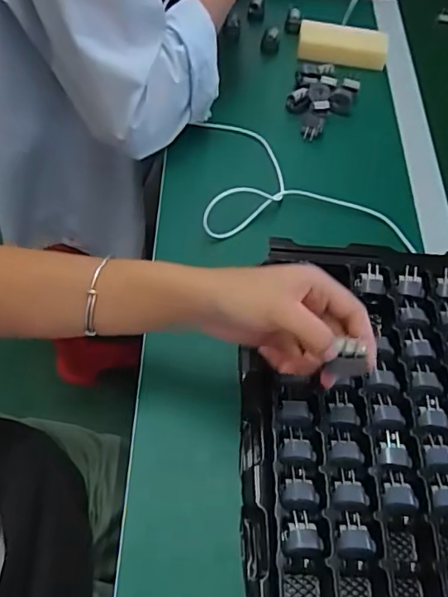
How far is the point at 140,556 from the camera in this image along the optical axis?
37.9cm

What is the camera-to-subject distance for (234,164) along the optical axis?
24.71 inches

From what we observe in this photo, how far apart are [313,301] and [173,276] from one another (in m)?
0.102

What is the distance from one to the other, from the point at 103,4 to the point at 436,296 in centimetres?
40.3

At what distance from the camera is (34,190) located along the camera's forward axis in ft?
2.516

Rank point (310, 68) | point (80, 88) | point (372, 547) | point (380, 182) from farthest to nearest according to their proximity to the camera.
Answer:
1. point (310, 68)
2. point (380, 182)
3. point (80, 88)
4. point (372, 547)

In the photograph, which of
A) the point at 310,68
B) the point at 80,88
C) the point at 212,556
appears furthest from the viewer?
the point at 310,68

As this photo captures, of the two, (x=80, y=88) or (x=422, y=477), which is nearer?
(x=422, y=477)

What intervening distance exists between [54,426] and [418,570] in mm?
425

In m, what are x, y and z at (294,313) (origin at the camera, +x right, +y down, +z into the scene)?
(0.047, 0.012, 0.342)

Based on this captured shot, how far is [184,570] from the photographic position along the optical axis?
374mm

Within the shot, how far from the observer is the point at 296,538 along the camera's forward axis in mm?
344

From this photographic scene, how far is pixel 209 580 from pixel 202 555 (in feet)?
0.065

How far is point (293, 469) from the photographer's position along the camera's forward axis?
1.258 feet

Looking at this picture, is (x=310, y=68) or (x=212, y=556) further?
(x=310, y=68)

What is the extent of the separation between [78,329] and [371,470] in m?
0.250

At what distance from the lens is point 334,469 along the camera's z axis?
0.380 metres

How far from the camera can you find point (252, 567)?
0.373 m

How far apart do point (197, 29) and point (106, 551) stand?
0.570 meters

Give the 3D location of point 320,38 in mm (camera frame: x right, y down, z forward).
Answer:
(129, -344, 749)

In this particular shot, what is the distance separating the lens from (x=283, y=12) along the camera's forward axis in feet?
2.580

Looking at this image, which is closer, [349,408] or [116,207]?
[349,408]

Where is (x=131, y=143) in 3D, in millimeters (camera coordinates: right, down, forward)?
(-99, -160, 571)
